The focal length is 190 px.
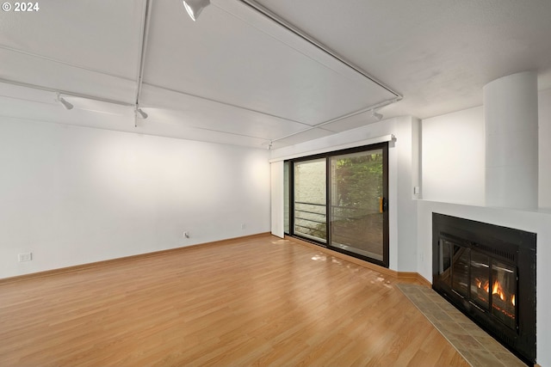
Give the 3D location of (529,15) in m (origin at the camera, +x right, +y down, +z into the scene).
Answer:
(1.61, -1.06, 1.21)

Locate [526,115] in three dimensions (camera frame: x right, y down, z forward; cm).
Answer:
(243, -66, 185)

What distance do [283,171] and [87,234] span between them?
174 inches

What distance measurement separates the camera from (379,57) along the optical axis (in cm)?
163

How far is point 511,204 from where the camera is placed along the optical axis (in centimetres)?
187

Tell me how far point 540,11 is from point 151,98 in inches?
133

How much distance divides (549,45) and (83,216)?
6246mm

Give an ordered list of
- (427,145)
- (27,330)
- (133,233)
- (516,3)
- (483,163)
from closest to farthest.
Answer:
1. (516,3)
2. (27,330)
3. (483,163)
4. (427,145)
5. (133,233)

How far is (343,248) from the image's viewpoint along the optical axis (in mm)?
4012

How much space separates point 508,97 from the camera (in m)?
1.88

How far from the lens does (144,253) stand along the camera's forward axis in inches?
159

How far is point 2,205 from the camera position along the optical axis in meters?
2.98

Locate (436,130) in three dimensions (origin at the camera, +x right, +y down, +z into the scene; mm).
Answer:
(2517, -832, 2973)

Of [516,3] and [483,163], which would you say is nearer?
[516,3]

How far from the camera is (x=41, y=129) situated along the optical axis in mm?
3225

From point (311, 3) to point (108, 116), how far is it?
340 cm

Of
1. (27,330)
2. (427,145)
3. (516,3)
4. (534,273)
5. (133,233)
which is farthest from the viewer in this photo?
(133,233)

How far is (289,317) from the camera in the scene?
212cm

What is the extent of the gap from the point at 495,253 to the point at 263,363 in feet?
7.90

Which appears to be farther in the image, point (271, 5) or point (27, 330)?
point (27, 330)

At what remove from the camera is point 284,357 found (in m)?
1.62

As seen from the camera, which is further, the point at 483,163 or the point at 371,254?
the point at 371,254

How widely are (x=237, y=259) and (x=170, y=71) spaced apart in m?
3.38
